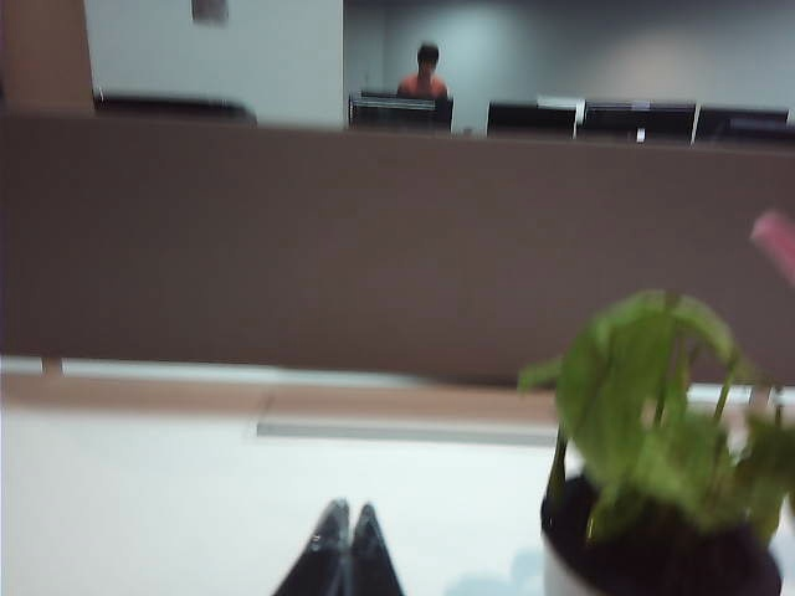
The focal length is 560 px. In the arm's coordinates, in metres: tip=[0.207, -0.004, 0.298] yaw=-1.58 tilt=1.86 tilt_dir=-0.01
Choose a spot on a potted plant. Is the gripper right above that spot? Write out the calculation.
Potted plant: pixel (661, 508)
Where the gripper would land: below the picture
Error right in the picture ≈ 0.156 m
Error up in the picture ≈ 0.204 m
Picture right, in the arm's axes = (cos(yaw), sin(yaw)) = (cos(-1.58), sin(-1.58)) = (-0.009, -1.000)
Picture up, in the arm's axes = (-sin(yaw), cos(yaw)) = (1.000, -0.009)
Move = error right × picture right + error up × picture up = 0.156 × (-0.009, -1.000) + 0.204 × (1.000, -0.009) = (0.203, -0.158) m
New position = tip + move = (0.207, -0.004) + (0.203, -0.158) = (0.410, -0.162) m
Length of the move = √(0.203² + (-0.158)²) = 0.257 m
Lined up (within 0.02 m)? 0.257 ≥ 0.02, so no
